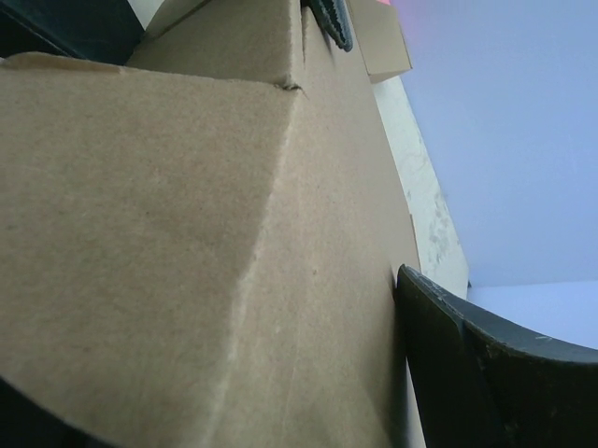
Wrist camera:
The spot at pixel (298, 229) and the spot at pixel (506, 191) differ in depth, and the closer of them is the spot at pixel (298, 229).
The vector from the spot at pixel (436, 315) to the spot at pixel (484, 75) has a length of 65.6 cm.
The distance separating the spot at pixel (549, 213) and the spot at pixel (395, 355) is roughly 76.2 cm.
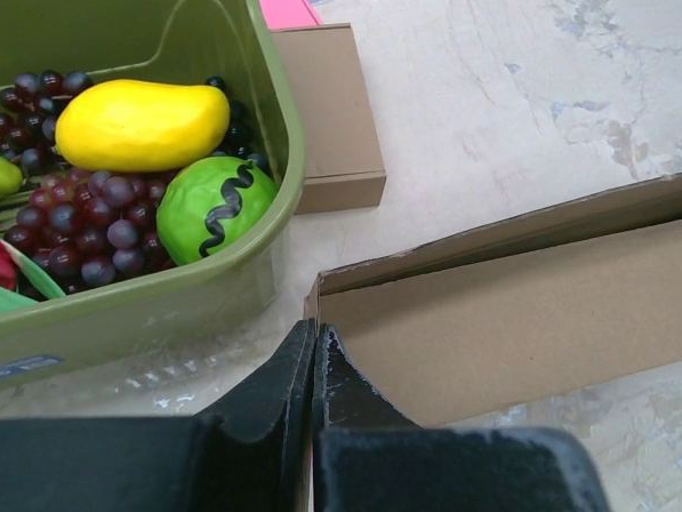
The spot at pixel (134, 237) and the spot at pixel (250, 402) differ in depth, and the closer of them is the spot at pixel (250, 402).
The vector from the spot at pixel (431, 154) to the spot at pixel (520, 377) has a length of 30.5 cm.
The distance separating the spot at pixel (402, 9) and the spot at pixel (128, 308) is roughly 48.0 cm.
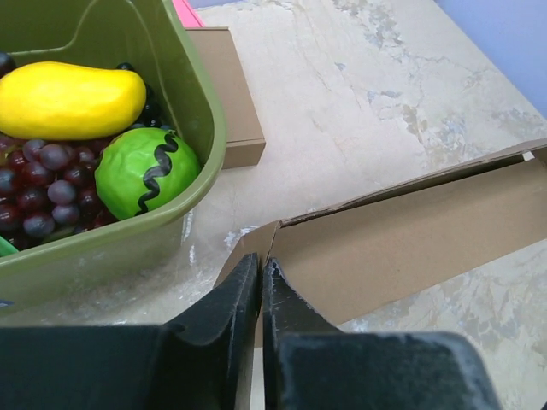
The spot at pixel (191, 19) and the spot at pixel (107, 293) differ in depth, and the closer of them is the spot at pixel (107, 293).
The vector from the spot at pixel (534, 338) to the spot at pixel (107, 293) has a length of 50.5 cm.
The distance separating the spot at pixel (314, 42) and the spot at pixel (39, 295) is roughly 50.9 cm.
